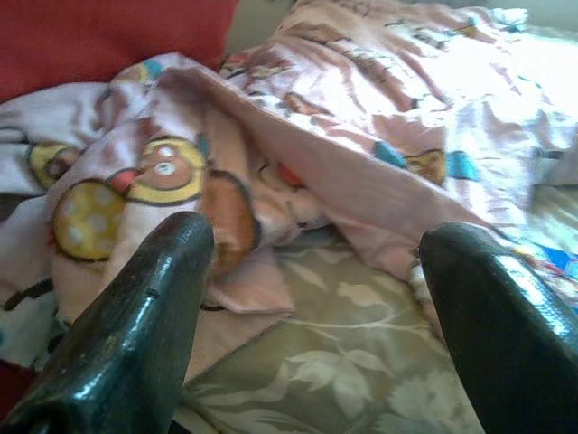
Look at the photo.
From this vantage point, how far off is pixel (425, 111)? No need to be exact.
19 in.
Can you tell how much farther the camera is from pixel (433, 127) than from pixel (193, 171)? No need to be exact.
6 in.
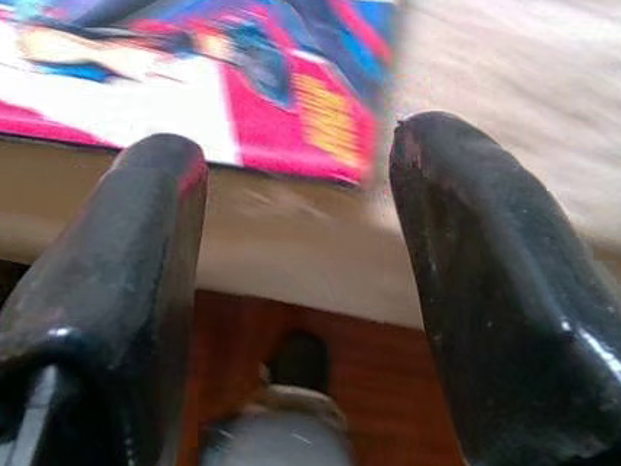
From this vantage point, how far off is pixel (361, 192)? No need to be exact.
10 in.
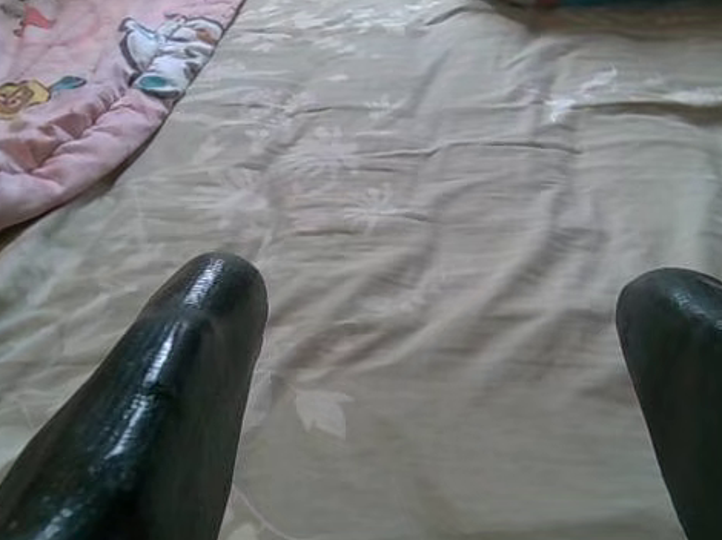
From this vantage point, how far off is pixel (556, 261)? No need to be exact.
18 in.
